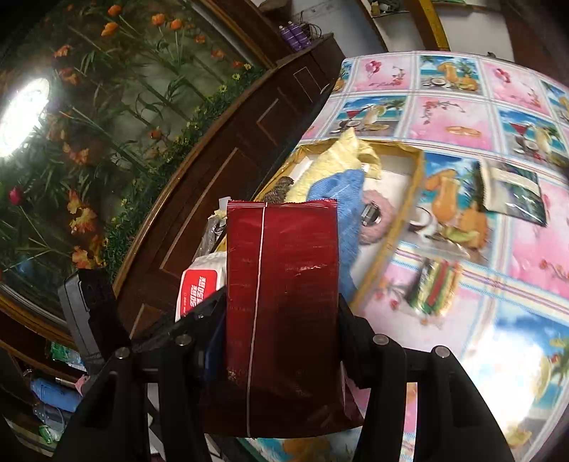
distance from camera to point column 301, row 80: 1.07 m
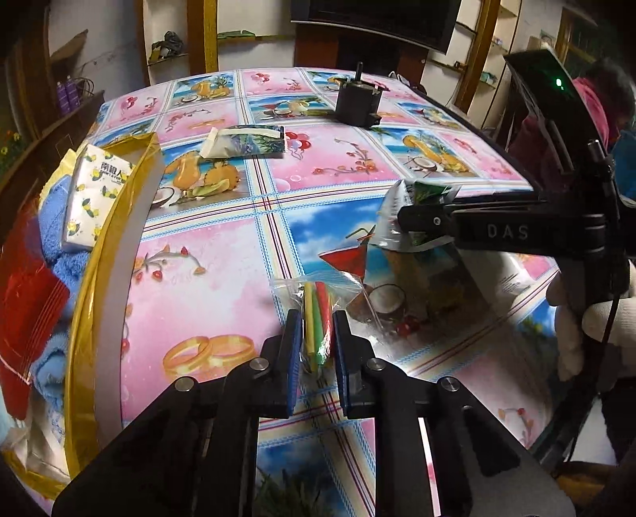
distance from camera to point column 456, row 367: 0.12 m
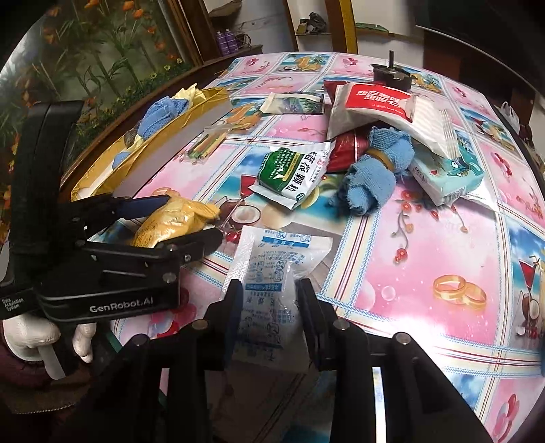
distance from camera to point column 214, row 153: 0.24 m
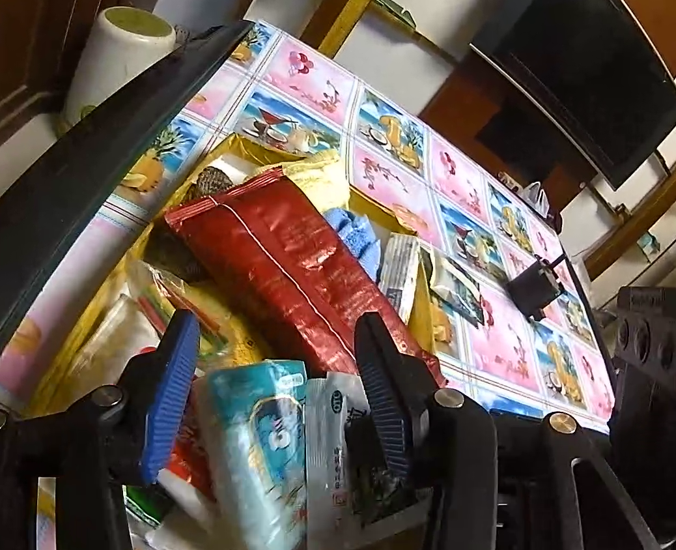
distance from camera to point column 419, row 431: 0.08 m
